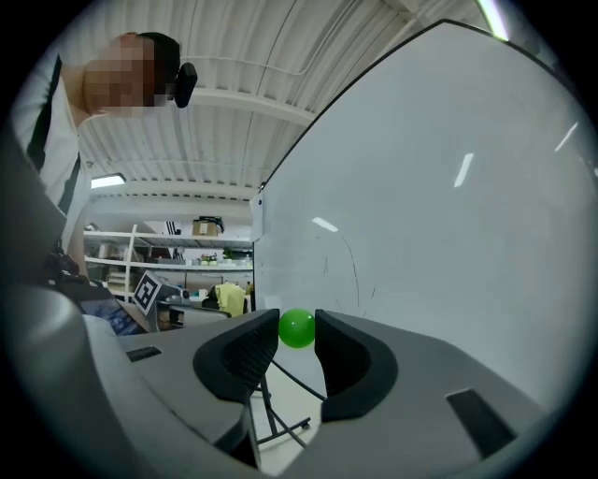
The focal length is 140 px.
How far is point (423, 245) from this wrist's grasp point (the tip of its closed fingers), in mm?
219

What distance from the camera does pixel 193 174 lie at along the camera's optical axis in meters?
2.04

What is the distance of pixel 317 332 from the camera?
9.5cm

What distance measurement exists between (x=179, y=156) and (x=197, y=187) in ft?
2.38

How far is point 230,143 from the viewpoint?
1.63m

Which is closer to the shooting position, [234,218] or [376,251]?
[376,251]

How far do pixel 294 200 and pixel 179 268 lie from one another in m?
2.16

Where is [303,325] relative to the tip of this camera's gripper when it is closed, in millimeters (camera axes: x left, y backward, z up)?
(-10, 10, -13)

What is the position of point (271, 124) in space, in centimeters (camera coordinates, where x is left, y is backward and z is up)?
(35.0, -147.4, 142.6)

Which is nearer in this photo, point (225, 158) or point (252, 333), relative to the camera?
point (252, 333)

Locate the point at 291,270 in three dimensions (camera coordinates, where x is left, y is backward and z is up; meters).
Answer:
(0.027, -0.458, -0.108)

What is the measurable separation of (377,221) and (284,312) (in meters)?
0.42

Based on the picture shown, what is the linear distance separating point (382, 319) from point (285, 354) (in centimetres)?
41.2

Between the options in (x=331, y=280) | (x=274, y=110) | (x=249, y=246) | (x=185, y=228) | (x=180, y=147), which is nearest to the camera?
(x=331, y=280)

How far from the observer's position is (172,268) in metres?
1.63

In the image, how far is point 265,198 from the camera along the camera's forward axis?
28.19 inches

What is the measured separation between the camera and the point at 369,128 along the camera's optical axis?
0.26 metres

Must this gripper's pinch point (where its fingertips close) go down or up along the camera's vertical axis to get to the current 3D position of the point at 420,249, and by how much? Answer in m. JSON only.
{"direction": "up", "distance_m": 0.035}

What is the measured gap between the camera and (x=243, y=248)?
252.7 cm

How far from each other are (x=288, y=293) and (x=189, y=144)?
7.692ft

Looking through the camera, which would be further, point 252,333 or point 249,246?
point 249,246

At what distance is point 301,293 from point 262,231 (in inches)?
15.29

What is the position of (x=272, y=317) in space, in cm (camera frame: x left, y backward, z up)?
(2.0, -9.5, -5.9)

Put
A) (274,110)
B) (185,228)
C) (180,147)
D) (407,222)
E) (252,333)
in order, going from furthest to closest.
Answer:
(185,228) > (180,147) > (274,110) > (407,222) > (252,333)

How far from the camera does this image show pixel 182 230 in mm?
4976

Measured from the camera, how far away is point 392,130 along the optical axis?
0.22m

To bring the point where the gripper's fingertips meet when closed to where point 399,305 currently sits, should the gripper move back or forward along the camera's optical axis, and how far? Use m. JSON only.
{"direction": "forward", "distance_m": 0.089}
